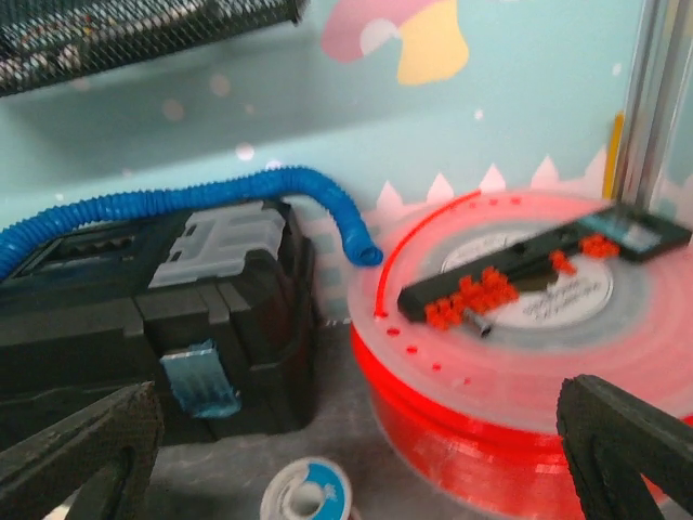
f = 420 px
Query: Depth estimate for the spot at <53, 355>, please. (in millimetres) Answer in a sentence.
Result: From where the picture was taken, the spot at <53, 355> is about 338 millimetres away.
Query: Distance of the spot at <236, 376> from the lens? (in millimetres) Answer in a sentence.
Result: The spot at <236, 376> appears at a camera distance of 347 millimetres.
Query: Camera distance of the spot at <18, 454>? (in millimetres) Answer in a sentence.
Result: Measured from the camera, the spot at <18, 454> is 63 millimetres away.
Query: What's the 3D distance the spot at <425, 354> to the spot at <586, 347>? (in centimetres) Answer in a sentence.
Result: In the real scene, the spot at <425, 354> and the spot at <586, 347> are separated by 11.1 centimetres, point to point.
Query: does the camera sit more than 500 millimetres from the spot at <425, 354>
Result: No.
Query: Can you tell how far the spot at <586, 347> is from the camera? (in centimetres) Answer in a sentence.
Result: The camera is separated from the spot at <586, 347> by 28.9 centimetres.
